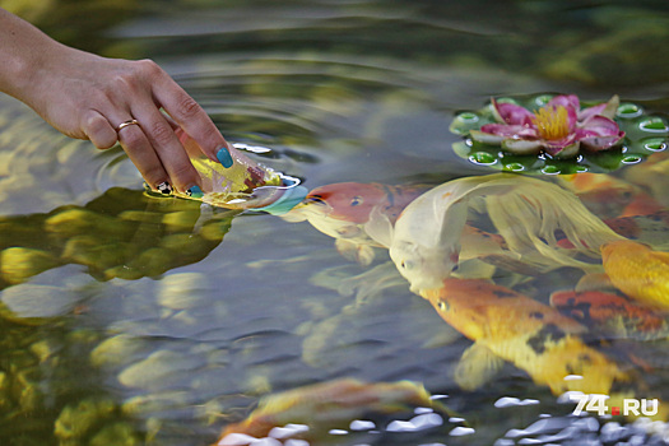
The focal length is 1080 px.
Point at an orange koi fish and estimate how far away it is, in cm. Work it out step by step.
Position in the image: (525, 337)
Edge pixels: (426, 291), (630, 385)
Apparent size = √((630 − 426)² + (385 − 291)²) = 225 px
Physical size ≈ 17.4 cm
Depth = focal length × physical size / apparent size = 1080 × 17.4 / 225 = 83.5 cm
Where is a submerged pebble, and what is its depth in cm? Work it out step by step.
Position in the image: (159, 370)
Edge pixels: (119, 380), (203, 359)
Apparent size = √((203 − 119)² + (380 − 359)²) = 87 px
Physical size ≈ 6.6 cm
Depth = focal length × physical size / apparent size = 1080 × 6.6 / 87 = 81.9 cm
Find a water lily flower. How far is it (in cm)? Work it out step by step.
Position in the image: (552, 128)
Edge pixels: (470, 131), (617, 125)
Apparent size = √((617 − 470)² + (131 − 125)²) = 147 px
Physical size ≈ 14.7 cm
Depth = focal length × physical size / apparent size = 1080 × 14.7 / 147 = 108.0 cm
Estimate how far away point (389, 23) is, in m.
1.352
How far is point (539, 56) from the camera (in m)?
1.274
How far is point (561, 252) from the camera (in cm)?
91.7
